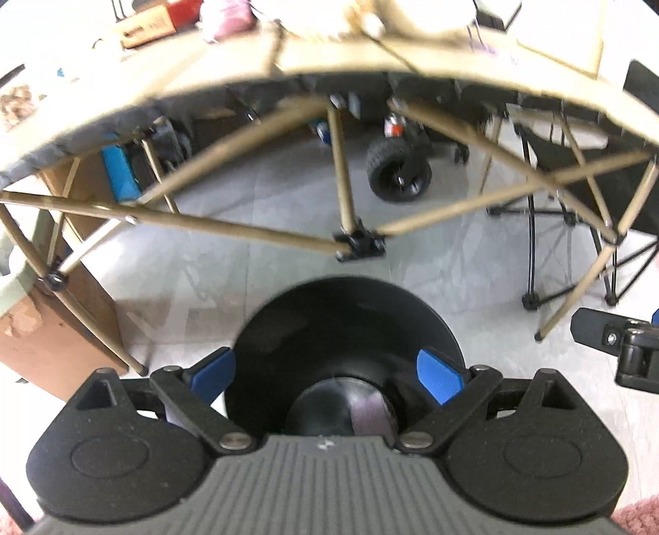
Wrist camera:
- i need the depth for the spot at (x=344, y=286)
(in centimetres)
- 32.3 centimeters
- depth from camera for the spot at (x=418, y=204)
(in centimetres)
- 81.6 centimeters
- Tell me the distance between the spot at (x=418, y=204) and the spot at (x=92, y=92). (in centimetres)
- 78.5 centimeters
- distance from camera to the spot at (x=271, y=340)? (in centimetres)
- 32.4 centimeters
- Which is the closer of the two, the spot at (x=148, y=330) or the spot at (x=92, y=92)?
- the spot at (x=92, y=92)
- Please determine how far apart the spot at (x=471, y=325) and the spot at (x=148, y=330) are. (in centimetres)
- 69.0 centimeters
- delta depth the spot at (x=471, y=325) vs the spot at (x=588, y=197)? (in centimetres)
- 19.4 centimeters
